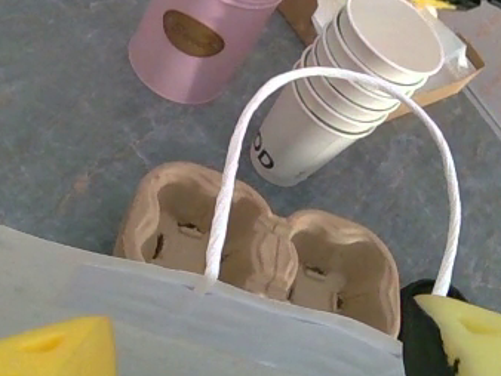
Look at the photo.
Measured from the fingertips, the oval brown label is 42.5 cm away.
